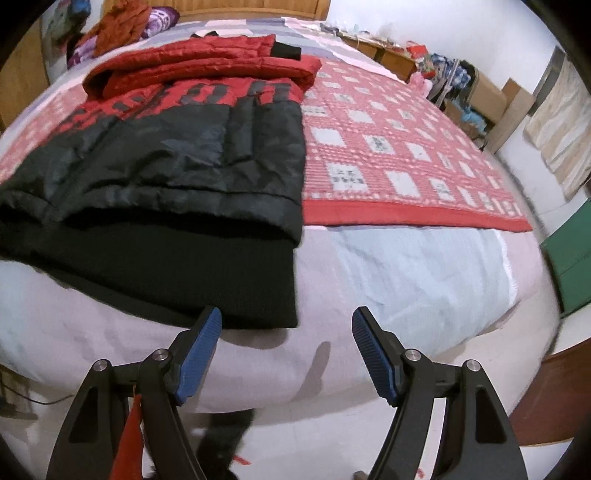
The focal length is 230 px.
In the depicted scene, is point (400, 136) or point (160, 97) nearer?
point (160, 97)

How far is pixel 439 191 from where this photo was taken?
0.823 ft

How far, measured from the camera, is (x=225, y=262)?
0.464 feet

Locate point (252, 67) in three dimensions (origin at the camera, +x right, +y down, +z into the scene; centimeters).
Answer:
(-5.7, -28.0, 26.2)

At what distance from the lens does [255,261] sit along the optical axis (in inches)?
5.70

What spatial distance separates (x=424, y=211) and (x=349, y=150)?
4.54 inches

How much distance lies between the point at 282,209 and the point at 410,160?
236 millimetres

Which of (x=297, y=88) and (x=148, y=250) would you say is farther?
(x=297, y=88)

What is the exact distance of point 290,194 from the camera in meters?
0.16

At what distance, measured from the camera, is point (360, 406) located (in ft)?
1.61

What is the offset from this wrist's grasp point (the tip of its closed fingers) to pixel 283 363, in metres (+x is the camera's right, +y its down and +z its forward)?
(-0.005, 0.041, 0.007)

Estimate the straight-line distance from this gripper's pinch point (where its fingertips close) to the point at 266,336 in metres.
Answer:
0.03

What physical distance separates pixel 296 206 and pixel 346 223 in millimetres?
57

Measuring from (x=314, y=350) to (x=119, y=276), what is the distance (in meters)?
0.15

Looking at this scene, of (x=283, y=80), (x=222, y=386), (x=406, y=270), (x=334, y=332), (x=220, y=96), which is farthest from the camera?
(x=283, y=80)

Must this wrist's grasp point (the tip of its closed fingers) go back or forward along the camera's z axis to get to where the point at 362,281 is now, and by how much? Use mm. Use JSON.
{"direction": "forward", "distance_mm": 40}

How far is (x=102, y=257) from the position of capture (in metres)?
0.12

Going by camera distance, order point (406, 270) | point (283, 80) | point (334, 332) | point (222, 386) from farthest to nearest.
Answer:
point (283, 80) > point (406, 270) > point (334, 332) > point (222, 386)

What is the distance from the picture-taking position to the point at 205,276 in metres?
0.14

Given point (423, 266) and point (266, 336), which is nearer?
point (266, 336)

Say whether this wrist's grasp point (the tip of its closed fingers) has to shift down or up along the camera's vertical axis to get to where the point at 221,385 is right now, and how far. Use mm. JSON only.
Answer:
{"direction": "down", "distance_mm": 55}

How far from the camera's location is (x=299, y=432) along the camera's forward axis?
43.7 centimetres

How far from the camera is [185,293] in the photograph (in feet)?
0.42

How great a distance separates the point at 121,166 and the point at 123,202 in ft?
0.12

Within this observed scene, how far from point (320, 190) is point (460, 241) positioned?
0.613 feet

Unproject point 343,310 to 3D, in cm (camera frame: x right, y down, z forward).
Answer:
(4.0, 4.6, 15.7)

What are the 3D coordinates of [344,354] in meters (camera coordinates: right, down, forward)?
(0.040, 0.077, 0.145)
